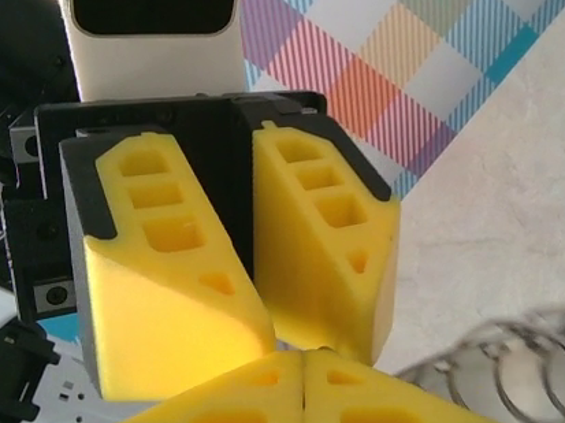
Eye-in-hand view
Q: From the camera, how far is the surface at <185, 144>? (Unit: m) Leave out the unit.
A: 0.152
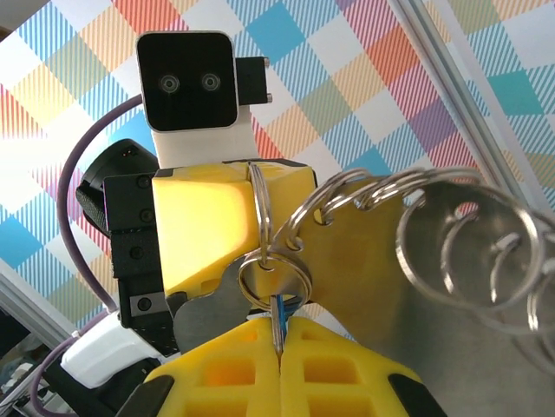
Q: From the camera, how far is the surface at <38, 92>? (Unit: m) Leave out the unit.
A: 0.651
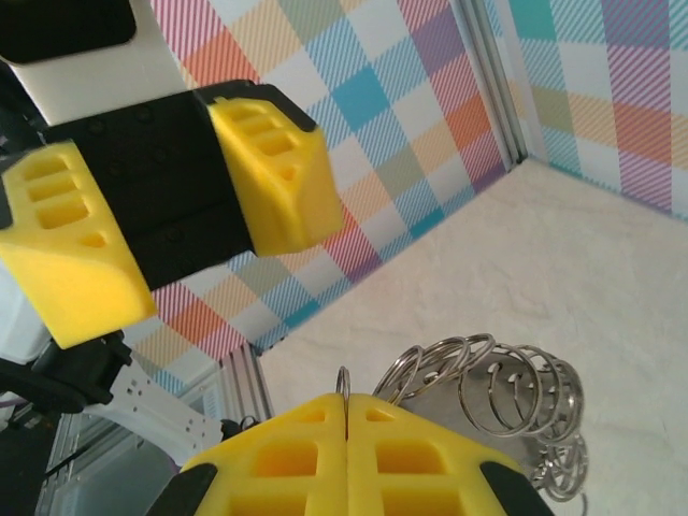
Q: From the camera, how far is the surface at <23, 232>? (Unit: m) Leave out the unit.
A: 0.096
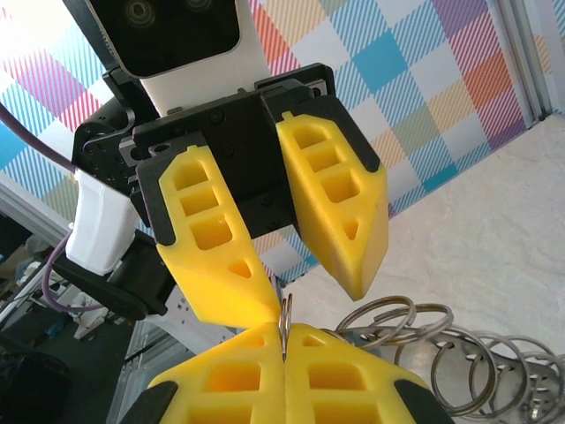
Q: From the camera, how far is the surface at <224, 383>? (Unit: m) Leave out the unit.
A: 0.073
